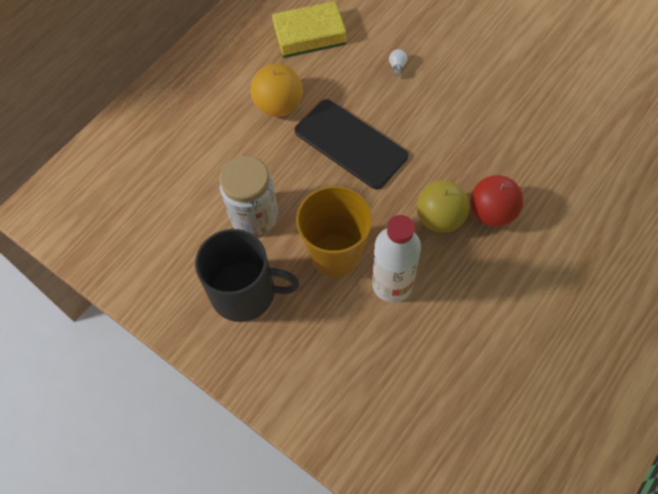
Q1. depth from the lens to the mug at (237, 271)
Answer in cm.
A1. 92.6

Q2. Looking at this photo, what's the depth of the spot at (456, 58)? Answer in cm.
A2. 107.6

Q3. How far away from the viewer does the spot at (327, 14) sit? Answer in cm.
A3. 108.1

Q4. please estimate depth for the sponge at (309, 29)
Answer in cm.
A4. 106.9

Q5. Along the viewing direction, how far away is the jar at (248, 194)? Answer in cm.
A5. 85.7

